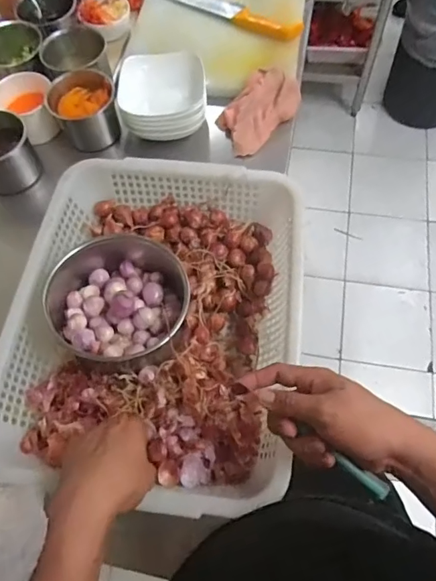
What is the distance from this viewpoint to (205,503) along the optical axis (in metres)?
0.454

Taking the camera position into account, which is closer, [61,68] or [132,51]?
[61,68]

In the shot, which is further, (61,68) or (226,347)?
(61,68)

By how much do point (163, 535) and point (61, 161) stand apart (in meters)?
0.649

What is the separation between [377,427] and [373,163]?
172.5 centimetres

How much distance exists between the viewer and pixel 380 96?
6.197 feet

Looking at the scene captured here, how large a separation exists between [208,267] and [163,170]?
153 mm

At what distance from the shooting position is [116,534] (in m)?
0.598

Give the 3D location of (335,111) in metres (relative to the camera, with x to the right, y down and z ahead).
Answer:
(0.514, -0.785, 1.932)

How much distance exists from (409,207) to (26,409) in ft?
5.489

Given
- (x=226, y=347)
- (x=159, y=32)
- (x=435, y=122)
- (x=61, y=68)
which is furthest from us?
(x=435, y=122)

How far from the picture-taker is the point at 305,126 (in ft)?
6.586

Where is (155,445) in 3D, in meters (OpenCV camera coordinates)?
(-0.070, 0.175, 0.507)

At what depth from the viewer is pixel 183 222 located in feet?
2.189

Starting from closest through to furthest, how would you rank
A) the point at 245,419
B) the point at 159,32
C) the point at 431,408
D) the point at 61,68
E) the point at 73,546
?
the point at 73,546 → the point at 245,419 → the point at 61,68 → the point at 159,32 → the point at 431,408

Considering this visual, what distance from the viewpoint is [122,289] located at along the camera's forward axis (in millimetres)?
592

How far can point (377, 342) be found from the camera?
59.35 inches

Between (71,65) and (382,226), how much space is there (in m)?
1.203

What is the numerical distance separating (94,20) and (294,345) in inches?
30.35

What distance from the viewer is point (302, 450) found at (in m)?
0.408

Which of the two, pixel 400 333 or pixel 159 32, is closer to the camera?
pixel 159 32

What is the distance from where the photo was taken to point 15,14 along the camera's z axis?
838 millimetres

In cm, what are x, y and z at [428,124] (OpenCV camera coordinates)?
(87.7, -69.1, 183.8)
